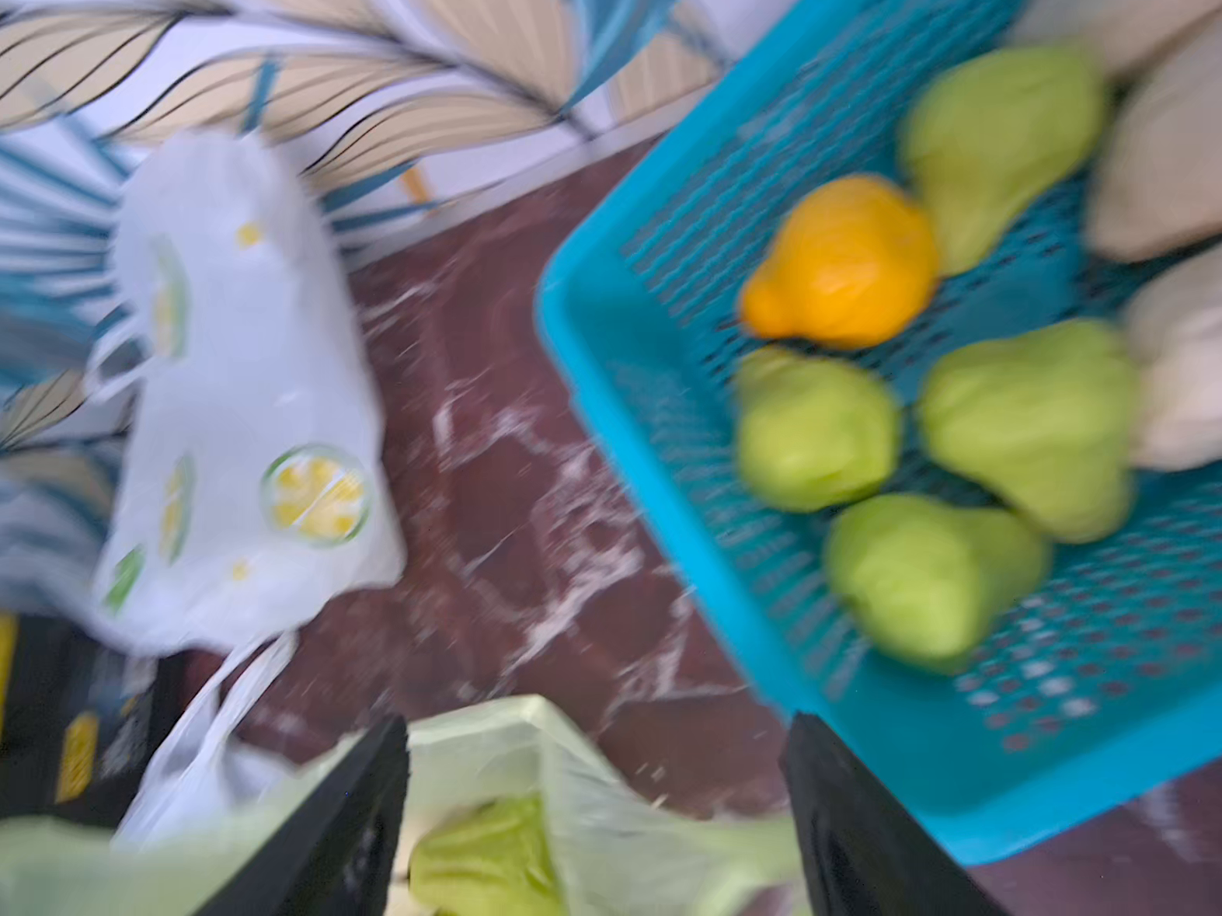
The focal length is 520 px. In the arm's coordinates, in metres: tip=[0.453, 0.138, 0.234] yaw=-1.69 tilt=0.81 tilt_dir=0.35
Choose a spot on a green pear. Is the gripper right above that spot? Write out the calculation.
Green pear: at (1028, 402)
Where the gripper would land: (726, 660)
Offset right in the image ≈ 0.111 m
Offset up in the image ≈ 0.089 m
Image right, in the arm's axes = (cos(yaw), sin(yaw)) = (cos(-1.69), sin(-1.69)) = (-0.119, -0.993)
Image up, in the arm's axes = (-sin(yaw), cos(yaw)) = (0.993, -0.119)
Move = offset right * image right + offset up * image up = 0.111 * (-0.119, -0.993) + 0.089 * (0.993, -0.119) = (0.075, -0.121) m
Goal = tip + move = (0.453, 0.138) + (0.075, -0.121) = (0.528, 0.017) m
Length of the move = sqrt(0.075^2 + (-0.121)^2) = 0.142 m
Lined up (within 0.02 m)? 0.142 >= 0.02, so no
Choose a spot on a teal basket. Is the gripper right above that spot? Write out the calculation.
Teal basket: at (1183, 635)
Where the gripper would land: (726, 660)
Offset right in the image ≈ 0.136 m
Offset up in the image ≈ 0.012 m
Image right, in the arm's axes = (cos(yaw), sin(yaw)) = (cos(-1.69), sin(-1.69)) = (-0.119, -0.993)
Image up, in the arm's axes = (-sin(yaw), cos(yaw)) = (0.993, -0.119)
Move = offset right * image right + offset up * image up = 0.136 * (-0.119, -0.993) + 0.012 * (0.993, -0.119) = (-0.004, -0.136) m
Goal = tip + move = (0.453, 0.138) + (-0.004, -0.136) = (0.449, 0.002) m
Length of the move = sqrt((-0.004)^2 + (-0.136)^2) = 0.136 m
Lined up (within 0.02 m)? 0.136 >= 0.02, so no
